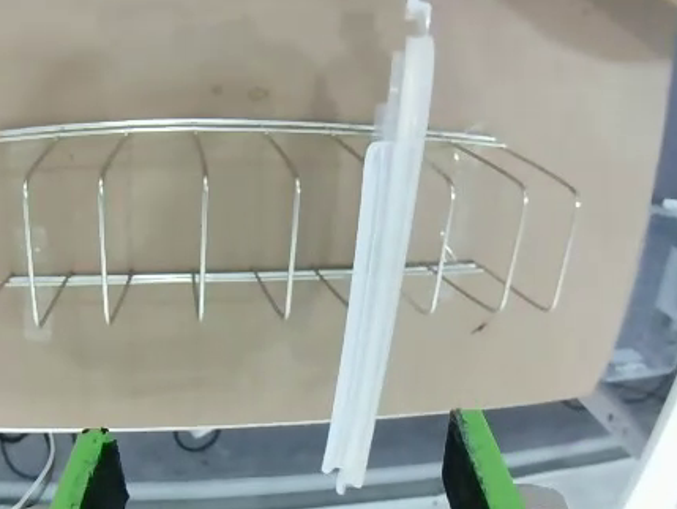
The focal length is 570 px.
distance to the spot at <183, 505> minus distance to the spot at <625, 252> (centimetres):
102
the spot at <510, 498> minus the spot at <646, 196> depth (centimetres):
-31
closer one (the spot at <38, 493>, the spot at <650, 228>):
spot at <38, 493>
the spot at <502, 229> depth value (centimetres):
39
